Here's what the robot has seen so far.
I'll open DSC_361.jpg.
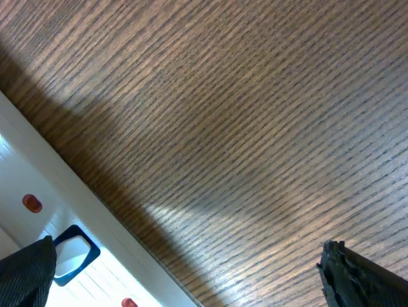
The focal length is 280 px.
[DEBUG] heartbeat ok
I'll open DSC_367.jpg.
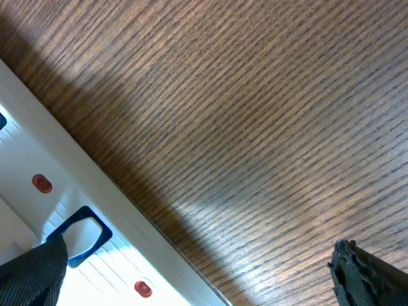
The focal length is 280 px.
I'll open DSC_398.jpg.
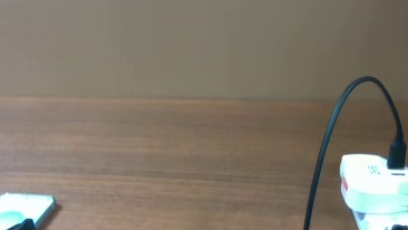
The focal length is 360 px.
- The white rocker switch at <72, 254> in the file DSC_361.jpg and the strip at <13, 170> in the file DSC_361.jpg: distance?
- 3.8 centimeters
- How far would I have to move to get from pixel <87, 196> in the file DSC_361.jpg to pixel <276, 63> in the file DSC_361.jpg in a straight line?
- 9.0 centimeters
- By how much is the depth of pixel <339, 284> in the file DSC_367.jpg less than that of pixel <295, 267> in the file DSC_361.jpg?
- 2.9 centimeters
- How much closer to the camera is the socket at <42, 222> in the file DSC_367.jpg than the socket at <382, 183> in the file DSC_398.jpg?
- 22.2 centimeters
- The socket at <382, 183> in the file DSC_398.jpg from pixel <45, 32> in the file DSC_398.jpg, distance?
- 57.0 centimeters
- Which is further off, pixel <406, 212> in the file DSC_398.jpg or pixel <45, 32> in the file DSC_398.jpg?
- Pixel <45, 32> in the file DSC_398.jpg
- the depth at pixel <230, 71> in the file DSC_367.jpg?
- 9.7 centimeters
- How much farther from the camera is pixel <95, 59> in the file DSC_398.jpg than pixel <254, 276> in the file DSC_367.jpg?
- 52.0 centimeters
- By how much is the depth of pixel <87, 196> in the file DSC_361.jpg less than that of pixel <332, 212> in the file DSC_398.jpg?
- 25.9 centimeters
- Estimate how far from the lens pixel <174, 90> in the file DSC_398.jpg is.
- 65.3 centimeters
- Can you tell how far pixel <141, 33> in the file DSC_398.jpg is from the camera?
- 61.1 centimeters
